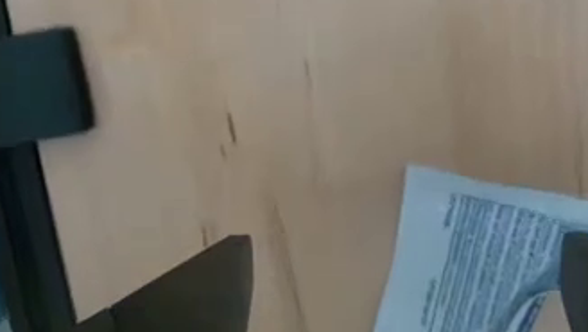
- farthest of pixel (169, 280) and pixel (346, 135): Pixel (346, 135).
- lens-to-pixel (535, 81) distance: 0.12 m.
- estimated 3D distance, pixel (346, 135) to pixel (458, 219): 0.03 m.
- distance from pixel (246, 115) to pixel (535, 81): 0.07 m.
